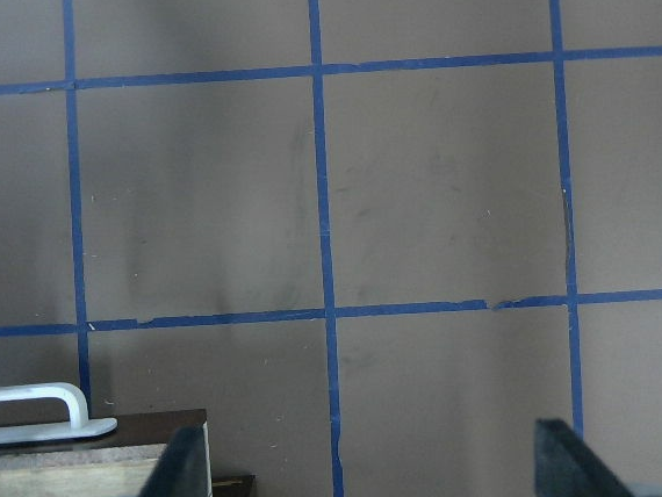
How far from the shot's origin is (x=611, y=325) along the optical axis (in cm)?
53.3

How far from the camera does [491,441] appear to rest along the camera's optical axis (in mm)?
535

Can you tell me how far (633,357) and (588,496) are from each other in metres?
0.487

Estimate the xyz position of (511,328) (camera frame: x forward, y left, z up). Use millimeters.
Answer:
(532, -177, -78)

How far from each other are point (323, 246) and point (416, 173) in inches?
4.56

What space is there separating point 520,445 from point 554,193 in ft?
0.820

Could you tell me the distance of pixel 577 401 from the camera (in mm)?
535

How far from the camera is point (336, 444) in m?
0.533

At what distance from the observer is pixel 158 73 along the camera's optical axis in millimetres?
522

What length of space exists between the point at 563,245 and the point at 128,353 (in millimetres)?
440

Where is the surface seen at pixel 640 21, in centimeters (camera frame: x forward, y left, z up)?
(52.6, -30.4, 22.3)

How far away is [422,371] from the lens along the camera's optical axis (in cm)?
53.2

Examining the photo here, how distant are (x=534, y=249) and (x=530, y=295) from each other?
0.046 metres

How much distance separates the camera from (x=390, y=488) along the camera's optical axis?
21.05 inches

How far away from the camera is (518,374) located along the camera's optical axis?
53.4cm

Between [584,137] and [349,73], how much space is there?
0.785ft

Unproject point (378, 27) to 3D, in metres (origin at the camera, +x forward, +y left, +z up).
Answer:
(0.524, -0.046, 0.216)

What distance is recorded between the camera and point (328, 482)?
21.01 inches
